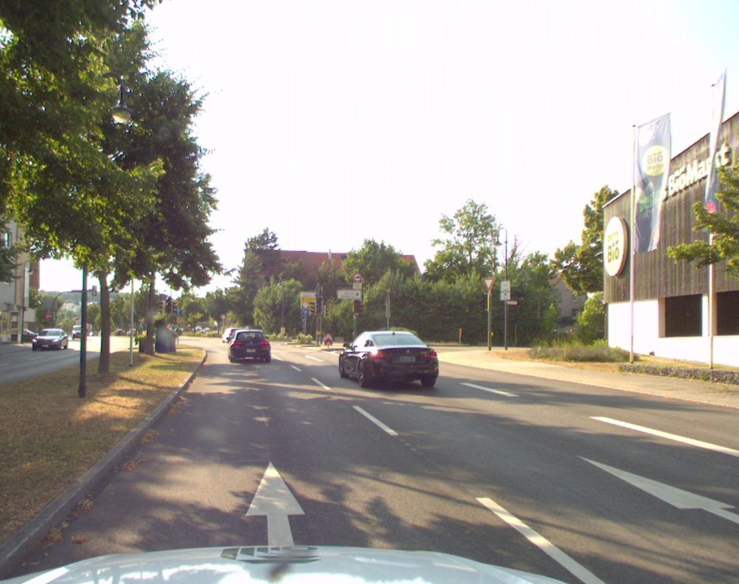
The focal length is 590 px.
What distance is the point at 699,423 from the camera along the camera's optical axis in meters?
10.1

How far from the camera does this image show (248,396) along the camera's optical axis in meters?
12.7

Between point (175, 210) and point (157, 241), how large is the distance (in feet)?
4.14

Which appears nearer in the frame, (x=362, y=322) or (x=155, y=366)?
(x=155, y=366)

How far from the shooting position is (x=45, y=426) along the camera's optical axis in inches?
312

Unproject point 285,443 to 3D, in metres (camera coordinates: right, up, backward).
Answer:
(-1.15, -1.96, -7.54)

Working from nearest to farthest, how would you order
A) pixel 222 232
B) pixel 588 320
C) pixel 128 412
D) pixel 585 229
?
pixel 128 412 < pixel 222 232 < pixel 585 229 < pixel 588 320

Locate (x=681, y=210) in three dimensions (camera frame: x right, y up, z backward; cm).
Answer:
(1216, 318, -2694)

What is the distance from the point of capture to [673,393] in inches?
554

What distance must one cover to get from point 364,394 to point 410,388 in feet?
5.62

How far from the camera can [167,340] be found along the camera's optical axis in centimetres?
3001

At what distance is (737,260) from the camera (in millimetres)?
12943

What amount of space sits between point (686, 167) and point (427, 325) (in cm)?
3351

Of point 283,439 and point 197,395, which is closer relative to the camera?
point 283,439

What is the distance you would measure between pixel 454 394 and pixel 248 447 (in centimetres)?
719

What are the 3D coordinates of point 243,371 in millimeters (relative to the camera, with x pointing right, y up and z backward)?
(-4498, -2718, -19784)

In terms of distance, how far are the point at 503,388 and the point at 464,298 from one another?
42505 mm

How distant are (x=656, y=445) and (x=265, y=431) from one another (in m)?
5.06

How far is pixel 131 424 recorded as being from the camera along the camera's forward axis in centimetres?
805

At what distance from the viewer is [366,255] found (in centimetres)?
8051

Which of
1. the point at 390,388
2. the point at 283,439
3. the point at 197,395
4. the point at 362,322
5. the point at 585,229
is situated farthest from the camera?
the point at 362,322

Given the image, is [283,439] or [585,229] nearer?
[283,439]

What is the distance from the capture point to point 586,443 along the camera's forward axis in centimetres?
808
